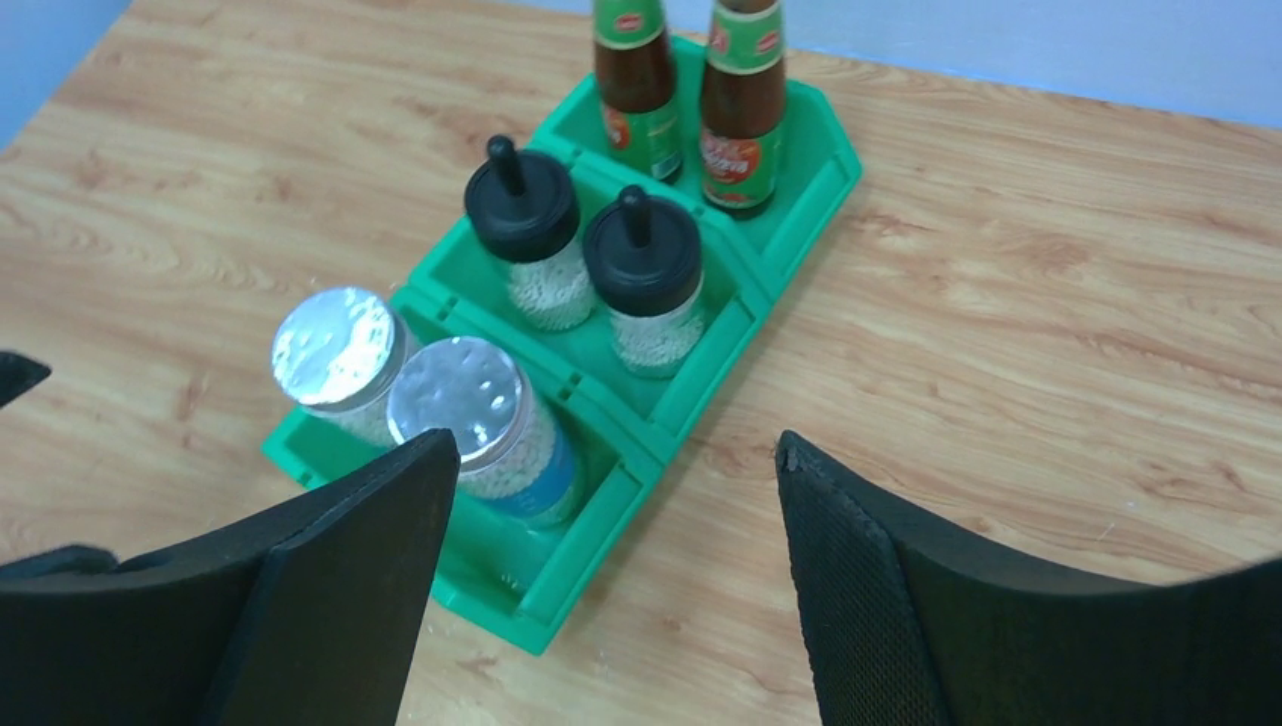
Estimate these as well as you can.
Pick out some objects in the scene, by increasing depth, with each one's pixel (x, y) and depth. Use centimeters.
jar with silver lid: [339, 354]; 27.8 cm
jar with silver lid: [516, 457]; 28.6 cm
jar with silver lid: [643, 251]; 33.0 cm
jar with silver lid: [522, 207]; 35.0 cm
brown glass bottle: [743, 93]; 36.0 cm
green plastic tray: [520, 584]; 37.8 cm
brown glass bottle: [635, 73]; 38.1 cm

